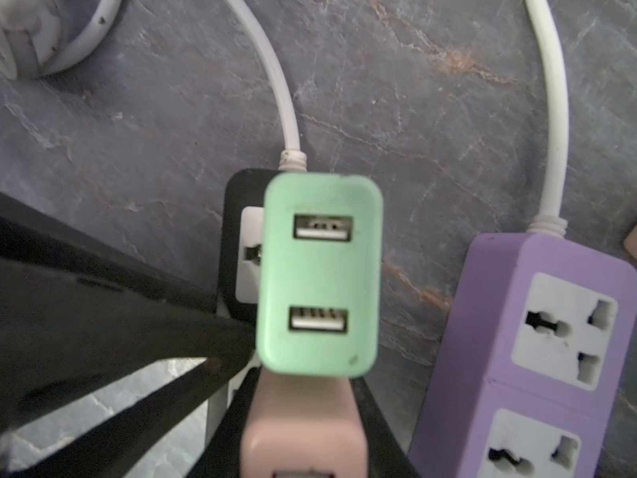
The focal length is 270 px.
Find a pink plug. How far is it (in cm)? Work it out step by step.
Location: (299, 422)
Edge pixels: (246, 423), (362, 423)
Size in pixels = 362 - 246 = 116 px
Physical size ~ 2.5 cm
Depth = focal length * physical size / size in pixels = 270 * 2.5 / 116 = 5.8 cm
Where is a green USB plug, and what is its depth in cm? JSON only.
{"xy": [319, 273], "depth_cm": 5.6}
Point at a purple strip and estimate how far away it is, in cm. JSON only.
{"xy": [534, 331], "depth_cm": 10.1}
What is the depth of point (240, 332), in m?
0.092
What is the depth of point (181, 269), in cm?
13.2
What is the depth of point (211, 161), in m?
0.135
